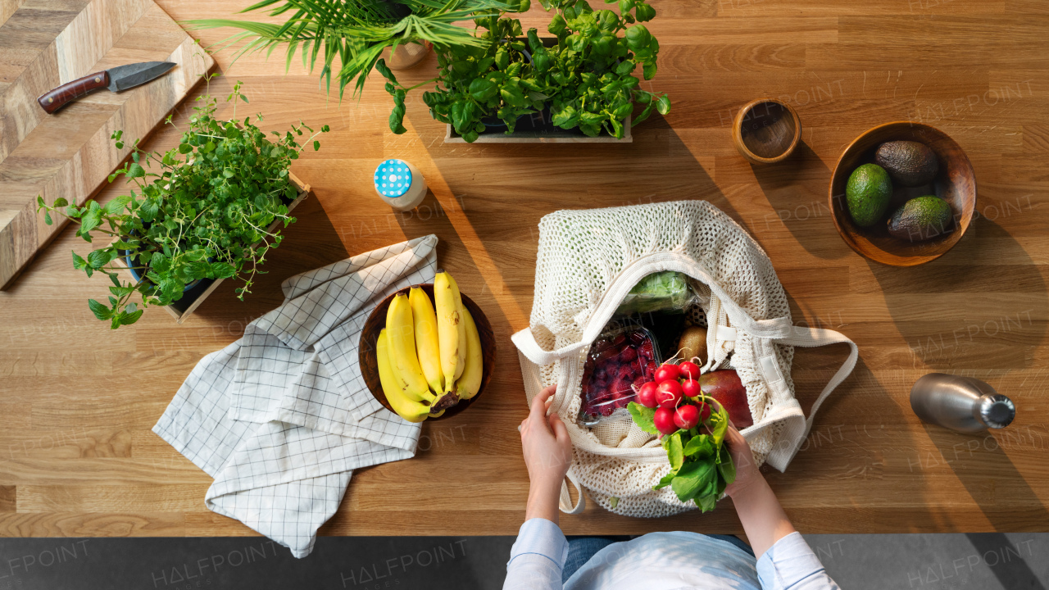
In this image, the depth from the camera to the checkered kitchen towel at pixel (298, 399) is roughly 36.9 in.
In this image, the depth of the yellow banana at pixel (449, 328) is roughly 33.5 in.
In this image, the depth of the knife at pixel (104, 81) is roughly 37.1 in.
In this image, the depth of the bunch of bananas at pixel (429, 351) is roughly 33.9 in.
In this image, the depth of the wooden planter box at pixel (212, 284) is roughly 35.6 in.
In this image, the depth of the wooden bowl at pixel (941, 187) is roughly 35.8 in.
